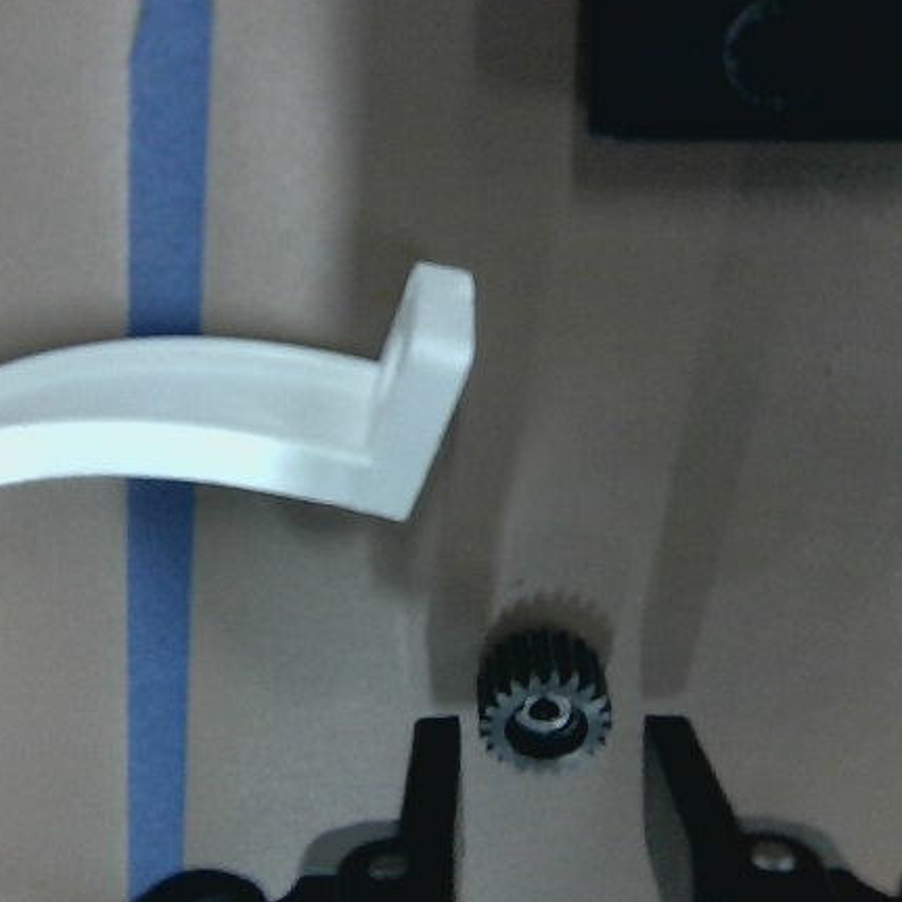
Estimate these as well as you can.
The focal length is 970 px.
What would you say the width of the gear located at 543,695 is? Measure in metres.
0.020 metres
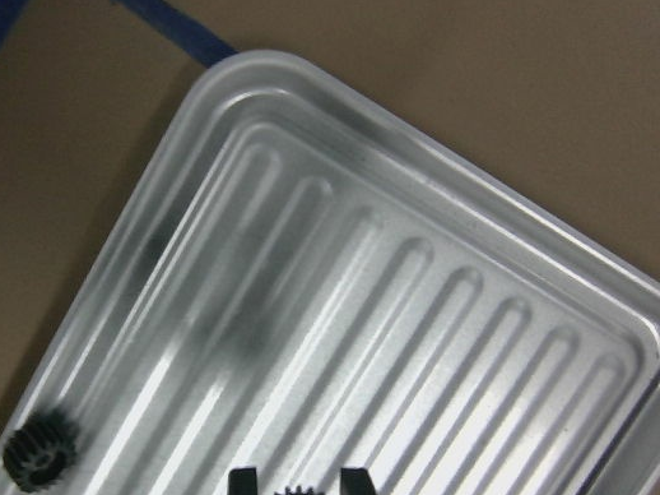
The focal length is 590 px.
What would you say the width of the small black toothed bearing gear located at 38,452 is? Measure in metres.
0.026 metres
